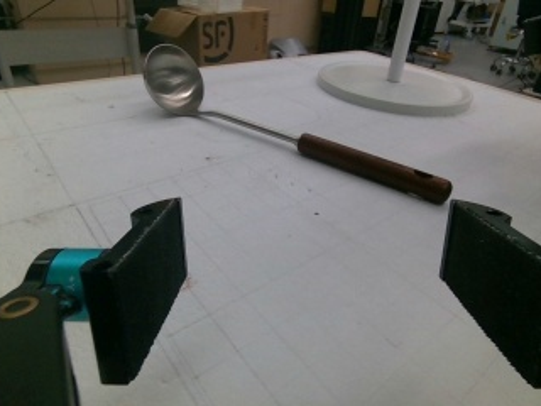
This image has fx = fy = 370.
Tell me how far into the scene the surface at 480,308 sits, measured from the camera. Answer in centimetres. 8.9
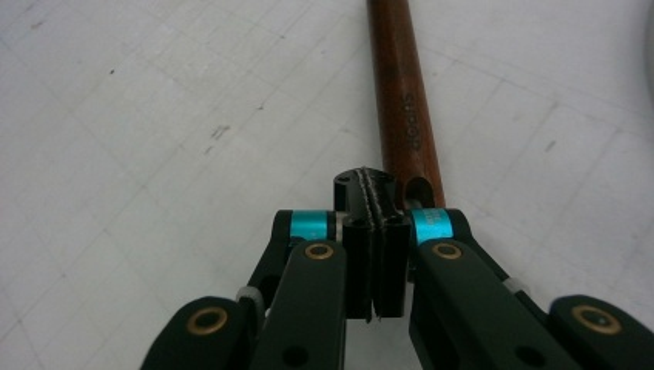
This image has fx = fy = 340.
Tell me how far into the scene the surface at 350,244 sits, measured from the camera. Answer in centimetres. 7.5
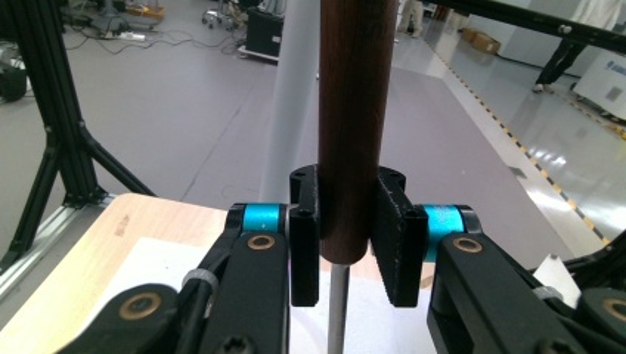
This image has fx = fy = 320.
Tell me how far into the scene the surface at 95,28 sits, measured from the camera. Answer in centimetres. 256.9
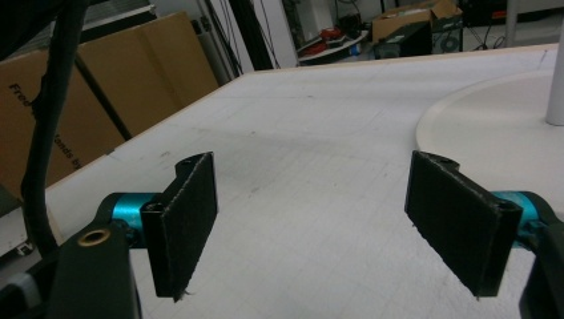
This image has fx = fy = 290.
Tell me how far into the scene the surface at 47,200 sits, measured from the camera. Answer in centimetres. 47.9
